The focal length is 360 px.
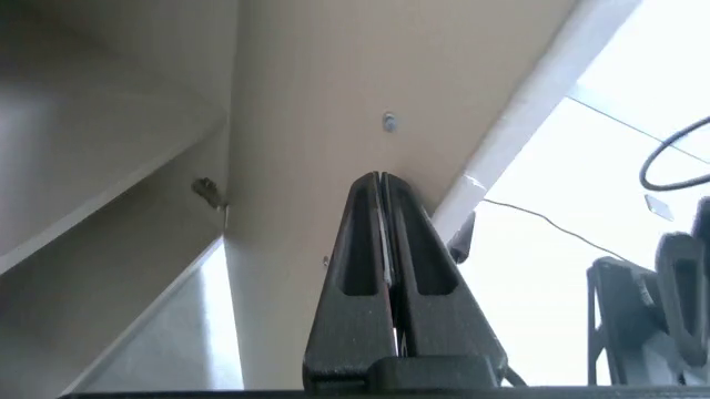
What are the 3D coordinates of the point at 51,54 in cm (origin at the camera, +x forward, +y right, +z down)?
(44.2, -37.3, -18.6)

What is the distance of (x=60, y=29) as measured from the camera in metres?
0.48

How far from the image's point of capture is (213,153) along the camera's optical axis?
0.53 meters

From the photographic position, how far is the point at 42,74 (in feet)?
1.35

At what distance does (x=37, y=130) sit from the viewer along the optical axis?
358 millimetres

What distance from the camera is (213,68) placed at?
0.45 meters

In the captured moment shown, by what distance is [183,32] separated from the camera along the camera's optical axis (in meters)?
0.43

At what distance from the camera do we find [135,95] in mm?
436

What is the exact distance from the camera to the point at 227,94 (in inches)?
18.20

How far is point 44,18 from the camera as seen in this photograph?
0.48m
